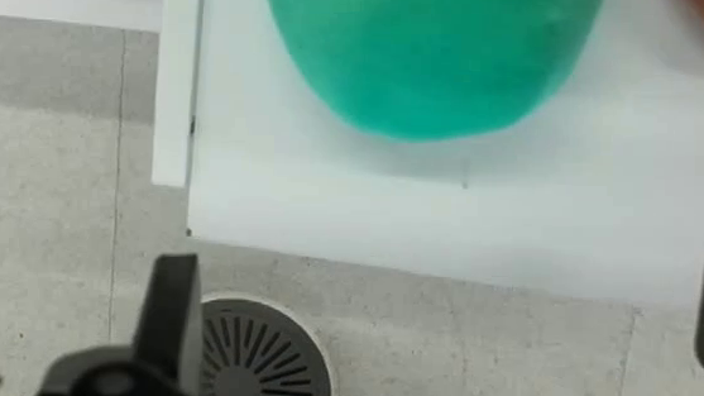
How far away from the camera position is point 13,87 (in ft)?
3.519

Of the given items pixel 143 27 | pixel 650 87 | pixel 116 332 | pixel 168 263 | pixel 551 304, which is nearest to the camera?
pixel 168 263

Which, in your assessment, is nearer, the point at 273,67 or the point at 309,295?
the point at 273,67

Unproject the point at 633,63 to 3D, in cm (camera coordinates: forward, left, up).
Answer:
(19.6, -5.8, 2.8)

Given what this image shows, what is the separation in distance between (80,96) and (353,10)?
972mm

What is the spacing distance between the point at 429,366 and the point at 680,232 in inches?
35.49

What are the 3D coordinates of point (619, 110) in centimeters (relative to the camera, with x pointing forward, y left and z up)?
(19.9, -5.6, 1.8)

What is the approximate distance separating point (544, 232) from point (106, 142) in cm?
93.0

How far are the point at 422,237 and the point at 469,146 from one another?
23 mm

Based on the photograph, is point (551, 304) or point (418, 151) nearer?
point (418, 151)

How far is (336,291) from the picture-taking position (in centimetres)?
107.8

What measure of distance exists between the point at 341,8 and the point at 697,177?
0.303 feet

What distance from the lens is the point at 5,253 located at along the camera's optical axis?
1.122 metres

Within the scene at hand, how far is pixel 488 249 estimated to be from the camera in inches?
8.26

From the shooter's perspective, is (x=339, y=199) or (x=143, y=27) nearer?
(x=339, y=199)

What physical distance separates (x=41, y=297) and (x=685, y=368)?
75.7cm

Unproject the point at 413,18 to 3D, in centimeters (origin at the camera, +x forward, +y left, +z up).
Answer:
(14.8, -1.0, 2.9)

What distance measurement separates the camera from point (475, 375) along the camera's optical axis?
42.47 inches

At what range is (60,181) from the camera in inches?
42.96

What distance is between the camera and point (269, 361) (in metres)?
1.091

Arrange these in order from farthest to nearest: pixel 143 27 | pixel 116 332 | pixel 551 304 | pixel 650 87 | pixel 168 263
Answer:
pixel 116 332 > pixel 551 304 > pixel 143 27 > pixel 650 87 > pixel 168 263

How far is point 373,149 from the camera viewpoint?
8.19 inches

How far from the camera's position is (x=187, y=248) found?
1.089m
